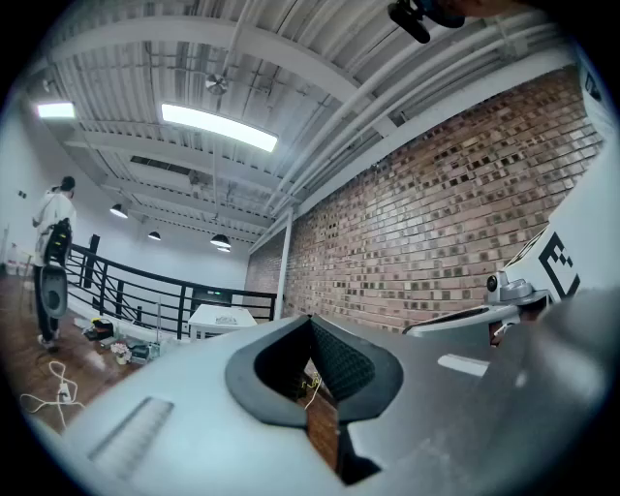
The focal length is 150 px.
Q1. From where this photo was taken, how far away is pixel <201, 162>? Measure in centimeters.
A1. Its depth is about 181.7 centimeters.

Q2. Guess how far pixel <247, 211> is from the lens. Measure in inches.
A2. Maybe 159.4 inches.

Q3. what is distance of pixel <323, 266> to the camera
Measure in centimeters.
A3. Looks like 170.8 centimeters.

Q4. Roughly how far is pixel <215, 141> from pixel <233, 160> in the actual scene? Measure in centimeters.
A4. I get 76.5 centimeters.

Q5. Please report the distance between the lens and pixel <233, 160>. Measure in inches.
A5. 84.0 inches, roughly.

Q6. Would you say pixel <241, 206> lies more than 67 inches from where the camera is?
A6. yes

